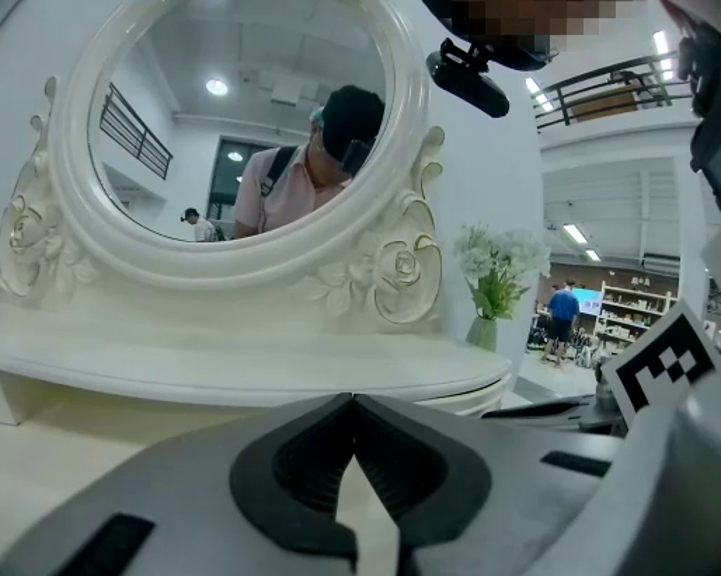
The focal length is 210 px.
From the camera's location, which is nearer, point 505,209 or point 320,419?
point 320,419

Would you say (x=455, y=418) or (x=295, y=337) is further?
(x=295, y=337)

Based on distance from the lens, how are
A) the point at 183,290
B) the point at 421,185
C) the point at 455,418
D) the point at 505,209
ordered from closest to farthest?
the point at 455,418, the point at 183,290, the point at 421,185, the point at 505,209

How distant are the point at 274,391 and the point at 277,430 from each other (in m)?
0.076

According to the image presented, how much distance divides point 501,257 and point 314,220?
24.7 centimetres

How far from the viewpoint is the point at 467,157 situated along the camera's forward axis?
1.217 ft

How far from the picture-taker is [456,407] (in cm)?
16.9

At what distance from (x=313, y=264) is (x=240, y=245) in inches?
3.22

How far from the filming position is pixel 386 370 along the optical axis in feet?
0.599

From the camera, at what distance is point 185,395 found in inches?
4.13

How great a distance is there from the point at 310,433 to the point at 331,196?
23.4 cm

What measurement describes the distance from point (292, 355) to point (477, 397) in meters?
0.183

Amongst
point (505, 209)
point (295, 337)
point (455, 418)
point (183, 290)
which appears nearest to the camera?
point (455, 418)

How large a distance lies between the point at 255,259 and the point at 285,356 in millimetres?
103

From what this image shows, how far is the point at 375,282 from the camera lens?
0.897 ft

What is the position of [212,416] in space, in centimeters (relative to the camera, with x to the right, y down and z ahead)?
(-15.9, 14.0, 17.8)

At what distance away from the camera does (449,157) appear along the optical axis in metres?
0.345

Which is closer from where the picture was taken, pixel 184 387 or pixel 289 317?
pixel 184 387

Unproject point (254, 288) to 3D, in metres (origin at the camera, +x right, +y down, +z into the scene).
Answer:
(-0.117, 0.000, 0.219)

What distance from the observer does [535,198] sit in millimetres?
562

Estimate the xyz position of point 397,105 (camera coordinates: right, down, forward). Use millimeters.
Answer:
(59, -277, 264)

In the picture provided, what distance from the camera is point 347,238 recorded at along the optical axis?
0.810 feet

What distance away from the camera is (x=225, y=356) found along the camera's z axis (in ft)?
0.529
